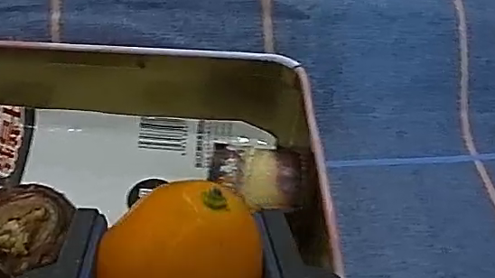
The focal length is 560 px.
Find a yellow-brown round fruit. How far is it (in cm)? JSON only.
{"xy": [179, 268], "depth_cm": 9.3}
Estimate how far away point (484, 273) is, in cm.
16.8
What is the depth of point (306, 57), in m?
0.229
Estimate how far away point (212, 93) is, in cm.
20.7
